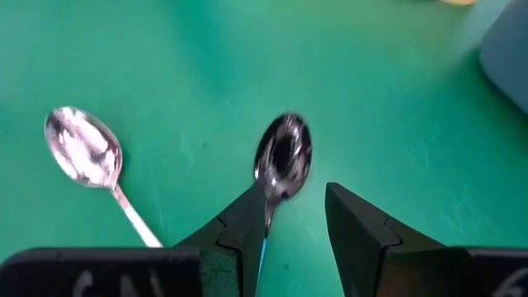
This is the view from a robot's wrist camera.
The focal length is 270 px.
(1) Which way is the plain metal spoon at <85, 148> from the gripper, left or right?
Solution: left
(2) The plain metal spoon at <85, 148>: how far in front of the fingers, along the direction the hand points in cm? Digits only.
Solution: 8.2
